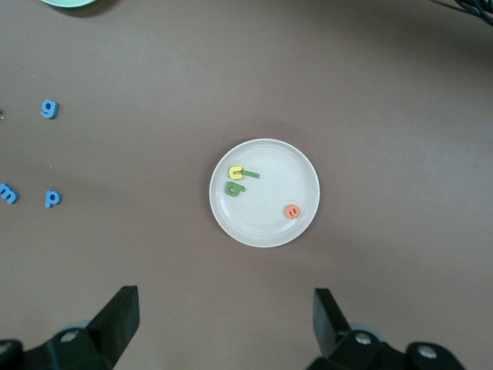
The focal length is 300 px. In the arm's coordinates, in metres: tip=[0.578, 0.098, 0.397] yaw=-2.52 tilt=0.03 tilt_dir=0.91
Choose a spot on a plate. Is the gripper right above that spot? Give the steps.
Plate: pixel (250, 215)
Spot straight below the gripper: (247, 191)
Offset right in the picture: about 0.005 m
Offset up in the picture: about -0.044 m
Picture right, in the arm's axes = (cos(yaw), sin(yaw)) = (cos(-2.52), sin(-2.52)) = (-0.813, -0.582)
Picture up, in the arm's axes = (-sin(yaw), cos(yaw)) = (0.582, -0.813)
Move = offset right * picture right + offset up * picture up = 0.005 * (-0.813, -0.582) + (-0.044) * (0.582, -0.813) = (-0.030, 0.033) m
Goal = tip + move = (0.578, 0.098) + (-0.030, 0.033) = (0.548, 0.131) m
Distance to move = sqrt((-0.030)^2 + 0.033^2) = 0.045 m
Lined up (within 0.02 m)? 0.045 >= 0.02, so no
